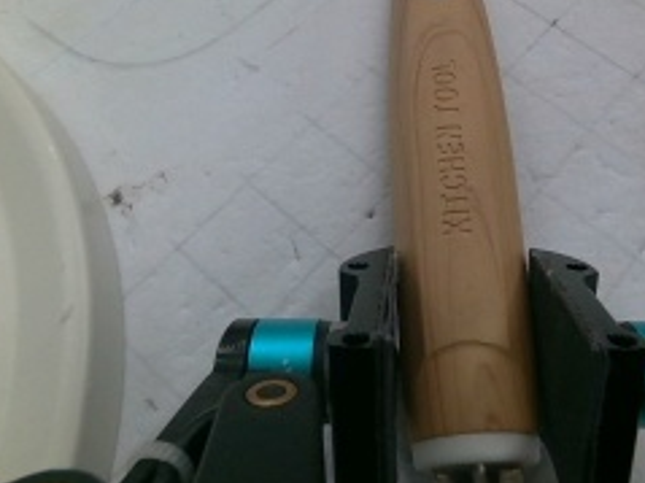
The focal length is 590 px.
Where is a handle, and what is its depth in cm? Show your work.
Location: (460, 152)
Opposite edges: (394, 235), (523, 224)
Size in pixels = sqrt((523 - 394)**2 + (235 - 224)**2) = 129 px
Real size ~ 2.1 cm
Depth = focal length * real size / size in pixels = 590 * 2.1 / 129 = 9.6 cm
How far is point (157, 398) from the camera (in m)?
0.107
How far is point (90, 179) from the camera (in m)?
0.122
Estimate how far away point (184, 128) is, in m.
0.128
